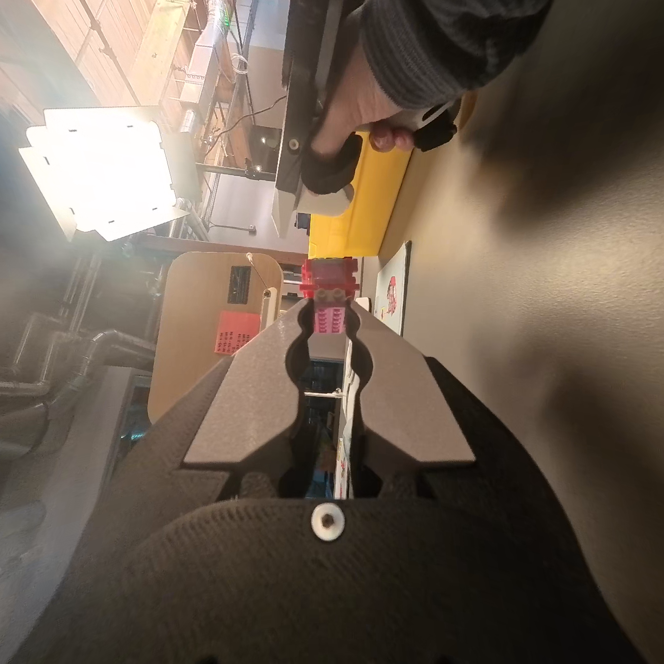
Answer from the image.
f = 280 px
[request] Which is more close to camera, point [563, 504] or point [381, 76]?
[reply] point [563, 504]
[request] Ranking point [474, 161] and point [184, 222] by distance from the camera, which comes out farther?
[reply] point [184, 222]
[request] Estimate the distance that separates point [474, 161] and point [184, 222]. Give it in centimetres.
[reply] approximately 407.2 cm
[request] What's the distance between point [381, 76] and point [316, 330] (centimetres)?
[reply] approximately 12.8 cm
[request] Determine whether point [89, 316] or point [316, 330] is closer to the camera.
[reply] point [316, 330]
